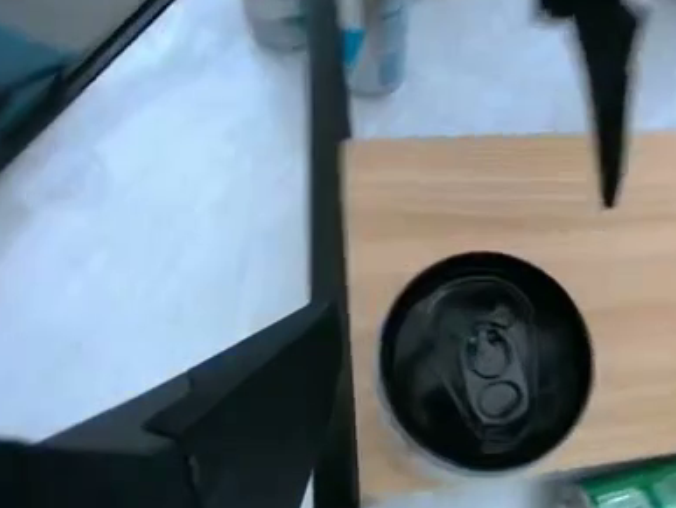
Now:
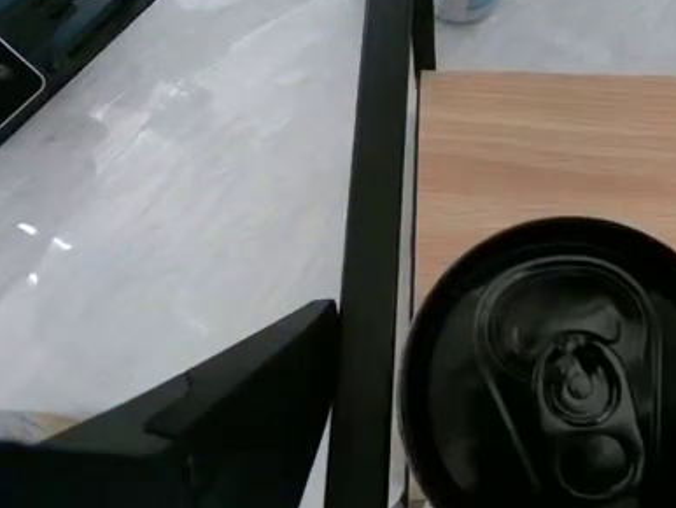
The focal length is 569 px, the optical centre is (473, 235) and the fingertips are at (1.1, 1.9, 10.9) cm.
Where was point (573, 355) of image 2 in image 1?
[483, 335]
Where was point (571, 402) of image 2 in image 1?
[482, 364]
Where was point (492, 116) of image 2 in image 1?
[410, 175]
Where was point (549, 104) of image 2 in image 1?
[455, 162]
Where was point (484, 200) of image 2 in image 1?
[408, 244]
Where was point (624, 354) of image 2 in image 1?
[514, 335]
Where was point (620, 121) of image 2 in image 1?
[513, 172]
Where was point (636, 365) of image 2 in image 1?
[521, 341]
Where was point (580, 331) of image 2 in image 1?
[487, 321]
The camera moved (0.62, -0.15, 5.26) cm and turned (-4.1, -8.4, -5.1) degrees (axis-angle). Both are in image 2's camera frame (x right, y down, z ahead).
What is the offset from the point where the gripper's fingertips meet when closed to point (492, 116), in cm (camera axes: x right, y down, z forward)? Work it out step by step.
In image 1: (410, 175)
Lens distortion: small
Without the rotation = (410, 175) rotated by (4.1, 8.4, 5.1) degrees = (501, 132)
Parallax in y = 132 − 116 = 16 px
Pixels from centre = 132 − 235 = -103 px
Depth = (focal length × move down − pixels from centre × move ahead) ÷ parallax = (569 × (-0.15) − (-103) × 5.26) ÷ 16 = (-85.35 − (-541.78)) ÷ 16 = 456.43 ÷ 16 = 28.5 cm
Right of the camera = (x − centre x) × depth ÷ focal length = (492 − 473) × 28.5 ÷ 569 = 1.0 cm
Down from the camera = (y − centre y) × depth ÷ focal length = (116 − 235) × 28.5 ÷ 569 = -6.0 cm
Offset = (right, down, depth) − fingertips = (1.0, -6.0, 28.5) − (1.1, 1.9, 10.9) = (-0.1, -7.9, 17.6) cm
Would closing now pinch that exact spot? no
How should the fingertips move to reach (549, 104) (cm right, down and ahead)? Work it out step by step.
In image 1: (455, 162)
Lens distortion: small
Without the rotation = (455, 162) rotated by (4.1, 8.4, 5.1) degrees = (547, 122)
Parallax in y = 122 − 104 = 18 px
Pixels from centre = 122 − 235 = -113 px
Depth = (focal length × move down − pixels from centre × move ahead) ÷ parallax = (569 × (-0.15) − (-113) × 5.26) ÷ 18 = (-85.35 − (-594.38)) ÷ 18 = 509.03 ÷ 18 = 28.3 cm
Right of the camera = (x − centre x) × depth ÷ focal length = (549 − 473) × 28.3 ÷ 569 = 3.8 cm
Down from the camera = (y − centre y) × depth ÷ focal length = (104 − 235) × 28.3 ÷ 569 = -6.5 cm
Offset = (right, down, depth) − fingertips = (3.8, -6.5, 28.3) − (1.1, 1.9, 10.9) = (2.7, -8.4, 17.4) cm
Would closing now pinch that exact spot? no
